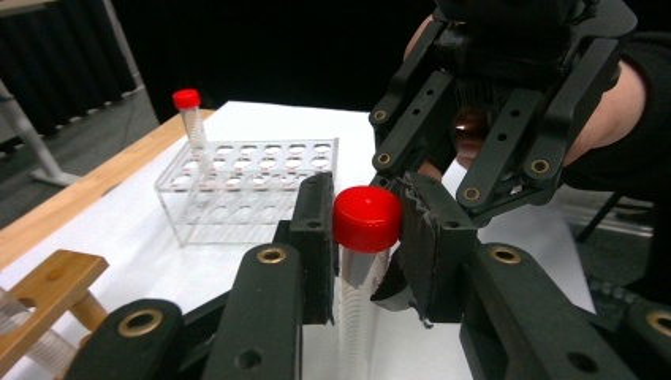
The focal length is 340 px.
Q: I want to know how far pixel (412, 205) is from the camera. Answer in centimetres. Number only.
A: 9.1
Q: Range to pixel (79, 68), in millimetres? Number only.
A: 1981
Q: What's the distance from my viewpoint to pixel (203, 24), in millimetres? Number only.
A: 1237
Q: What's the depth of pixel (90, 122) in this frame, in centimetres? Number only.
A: 205.8
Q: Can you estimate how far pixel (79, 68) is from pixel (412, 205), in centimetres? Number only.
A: 251.6
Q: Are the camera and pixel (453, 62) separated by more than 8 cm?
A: Yes.
